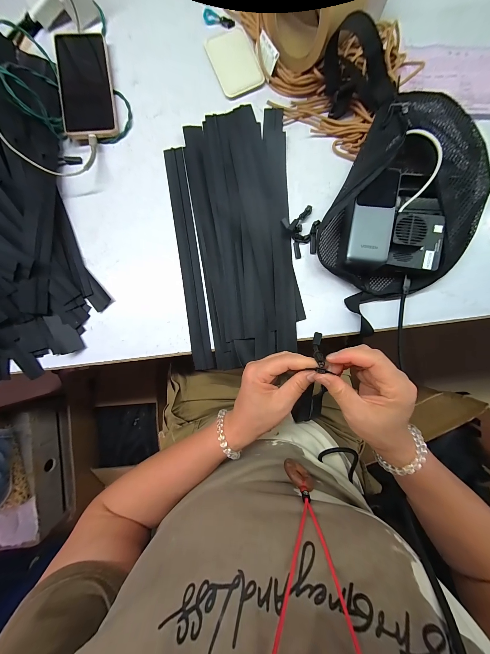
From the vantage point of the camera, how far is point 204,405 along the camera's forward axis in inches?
16.98

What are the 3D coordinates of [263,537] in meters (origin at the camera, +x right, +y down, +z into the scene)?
(0.015, 0.172, 0.178)

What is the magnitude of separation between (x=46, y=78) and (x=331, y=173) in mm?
466

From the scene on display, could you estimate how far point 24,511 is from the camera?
60.2 centimetres

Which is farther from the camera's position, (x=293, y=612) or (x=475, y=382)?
(x=475, y=382)

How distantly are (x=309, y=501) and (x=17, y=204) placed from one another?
509 millimetres

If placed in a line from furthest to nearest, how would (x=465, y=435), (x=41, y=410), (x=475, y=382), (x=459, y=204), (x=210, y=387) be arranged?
(x=475, y=382) > (x=465, y=435) > (x=41, y=410) > (x=210, y=387) > (x=459, y=204)

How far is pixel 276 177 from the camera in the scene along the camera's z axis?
13.34 inches

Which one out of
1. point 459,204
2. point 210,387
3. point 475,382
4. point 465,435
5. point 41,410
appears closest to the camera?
point 459,204

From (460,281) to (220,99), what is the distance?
1.556 feet

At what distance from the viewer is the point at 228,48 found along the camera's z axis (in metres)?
0.343

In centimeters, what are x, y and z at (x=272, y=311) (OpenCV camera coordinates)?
(4.2, -2.4, 32.8)

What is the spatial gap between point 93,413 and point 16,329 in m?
0.550

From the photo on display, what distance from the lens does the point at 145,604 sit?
142mm

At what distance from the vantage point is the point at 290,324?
0.332 m

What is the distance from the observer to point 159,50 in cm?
35.7

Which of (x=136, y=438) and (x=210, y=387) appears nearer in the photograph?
(x=210, y=387)

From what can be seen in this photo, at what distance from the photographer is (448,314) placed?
329 mm

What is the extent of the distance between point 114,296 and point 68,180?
7.91 inches

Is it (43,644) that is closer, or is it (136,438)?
(43,644)

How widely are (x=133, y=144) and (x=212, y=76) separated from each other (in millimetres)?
167

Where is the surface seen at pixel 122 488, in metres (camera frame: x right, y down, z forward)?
(-0.156, 0.207, 0.277)

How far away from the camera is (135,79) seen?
355 mm
